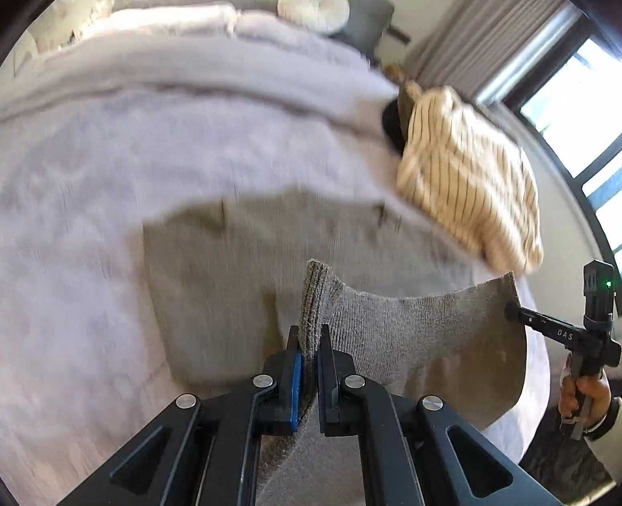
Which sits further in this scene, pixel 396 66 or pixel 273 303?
pixel 396 66

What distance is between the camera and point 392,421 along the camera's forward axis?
0.181 ft

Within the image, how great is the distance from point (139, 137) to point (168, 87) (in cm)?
18.1

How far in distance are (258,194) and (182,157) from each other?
0.397 ft

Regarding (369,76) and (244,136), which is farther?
(369,76)

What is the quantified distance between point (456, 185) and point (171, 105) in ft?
1.787

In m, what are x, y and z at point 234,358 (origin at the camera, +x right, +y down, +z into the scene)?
(-0.067, 0.091, 0.198)

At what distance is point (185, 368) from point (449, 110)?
651 millimetres

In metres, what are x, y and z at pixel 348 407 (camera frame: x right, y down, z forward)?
(0.012, 0.049, 0.068)

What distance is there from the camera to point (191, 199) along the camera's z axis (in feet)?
0.858

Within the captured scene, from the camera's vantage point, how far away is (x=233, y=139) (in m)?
0.344

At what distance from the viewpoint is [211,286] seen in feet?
0.730

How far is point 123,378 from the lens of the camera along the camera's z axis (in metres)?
0.144

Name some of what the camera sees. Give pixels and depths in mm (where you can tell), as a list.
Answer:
- window (582, 114)
- olive-grey knit sweater (212, 283): 225 mm
- lilac bedspread (86, 186)
- cream striped garment (469, 182): 401 mm

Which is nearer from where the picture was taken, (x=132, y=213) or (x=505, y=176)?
(x=132, y=213)

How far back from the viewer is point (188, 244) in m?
0.234

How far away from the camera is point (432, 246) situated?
41.7 cm

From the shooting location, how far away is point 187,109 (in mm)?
341
